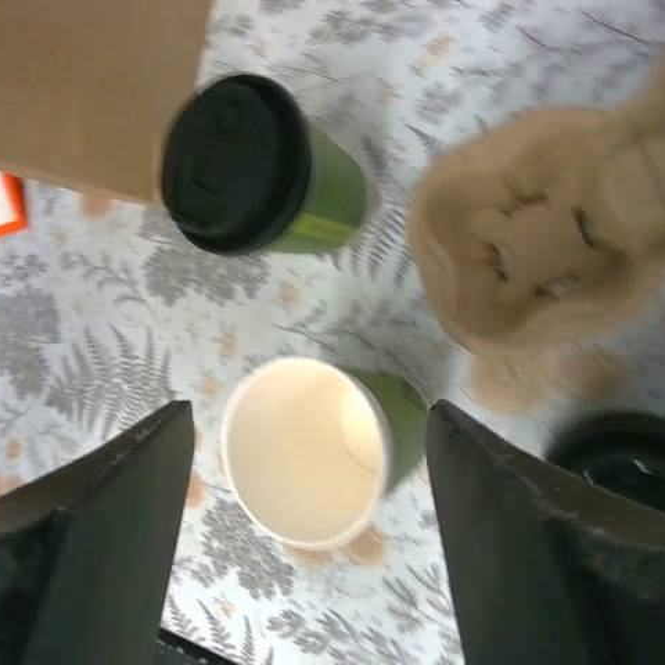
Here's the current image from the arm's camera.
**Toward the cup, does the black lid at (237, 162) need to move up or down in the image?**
Down

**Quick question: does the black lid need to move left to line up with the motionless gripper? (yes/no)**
No

